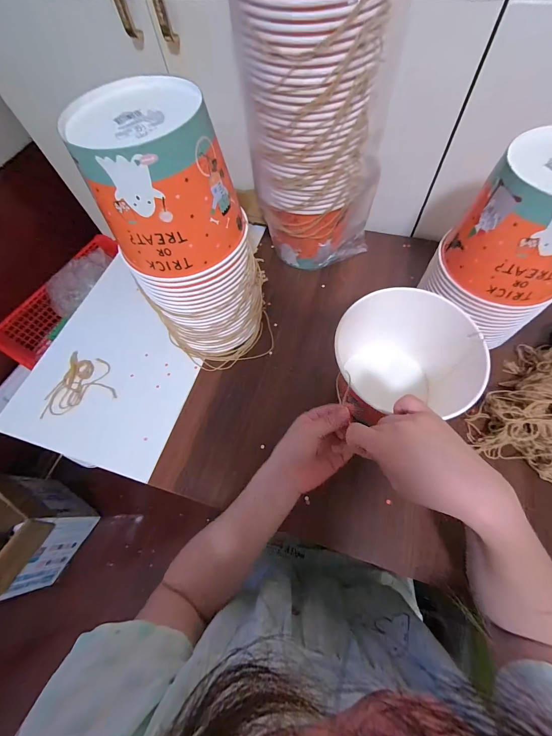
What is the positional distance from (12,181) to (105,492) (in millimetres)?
1060

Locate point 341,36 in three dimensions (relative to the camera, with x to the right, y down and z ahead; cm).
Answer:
(6.2, -31.4, 27.0)

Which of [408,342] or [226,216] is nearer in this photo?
[226,216]

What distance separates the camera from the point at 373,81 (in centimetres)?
31.9

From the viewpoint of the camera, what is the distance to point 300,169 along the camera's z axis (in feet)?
1.267

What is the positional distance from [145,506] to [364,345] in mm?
1198

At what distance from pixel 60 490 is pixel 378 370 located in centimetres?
118.7

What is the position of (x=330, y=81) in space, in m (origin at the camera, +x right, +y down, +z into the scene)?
(0.057, -0.302, 0.302)

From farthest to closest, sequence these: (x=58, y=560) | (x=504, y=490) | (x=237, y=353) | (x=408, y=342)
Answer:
1. (x=58, y=560)
2. (x=237, y=353)
3. (x=408, y=342)
4. (x=504, y=490)

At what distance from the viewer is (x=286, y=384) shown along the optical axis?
18.29 inches

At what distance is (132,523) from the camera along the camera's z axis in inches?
47.65

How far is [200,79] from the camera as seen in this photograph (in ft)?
1.603

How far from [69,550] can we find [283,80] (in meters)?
1.347

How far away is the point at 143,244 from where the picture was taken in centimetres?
31.6

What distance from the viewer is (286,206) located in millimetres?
449

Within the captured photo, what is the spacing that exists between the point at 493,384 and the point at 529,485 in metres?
0.146

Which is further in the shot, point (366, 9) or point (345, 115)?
point (345, 115)

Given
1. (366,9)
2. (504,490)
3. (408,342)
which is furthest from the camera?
(408,342)

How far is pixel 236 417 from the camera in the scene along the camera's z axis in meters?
0.454

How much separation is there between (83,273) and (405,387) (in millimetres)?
926

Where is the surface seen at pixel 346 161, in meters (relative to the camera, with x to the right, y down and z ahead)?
(0.095, -0.278, 0.387)

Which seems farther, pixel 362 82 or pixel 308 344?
pixel 308 344

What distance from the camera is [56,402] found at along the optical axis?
0.481 metres
